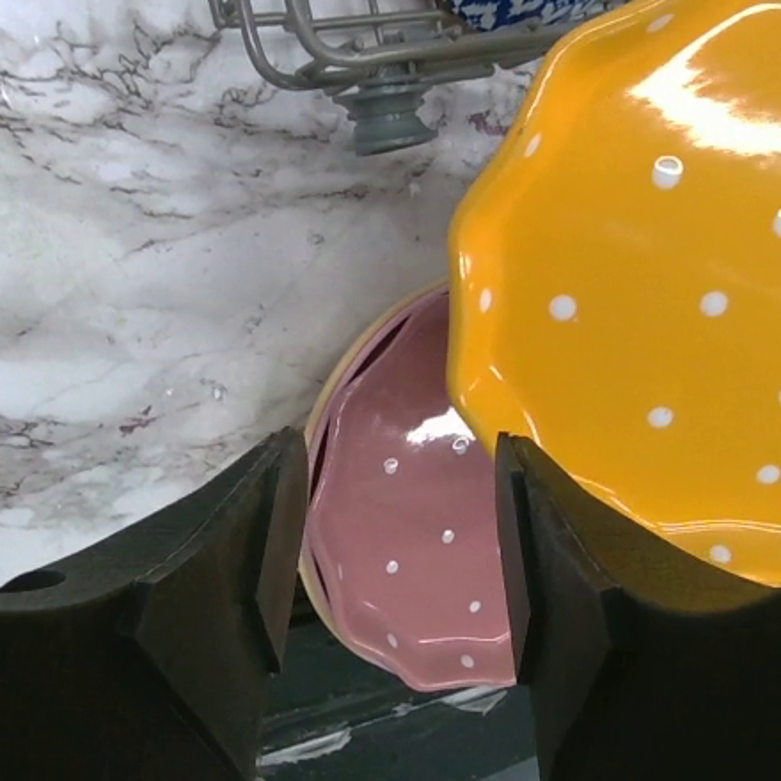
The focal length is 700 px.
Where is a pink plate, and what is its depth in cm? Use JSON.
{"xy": [400, 549], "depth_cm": 30.8}
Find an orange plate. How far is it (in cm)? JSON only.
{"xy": [739, 176], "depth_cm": 19.0}
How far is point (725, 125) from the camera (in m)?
0.184
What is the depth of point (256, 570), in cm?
10.7
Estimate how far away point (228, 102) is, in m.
0.265
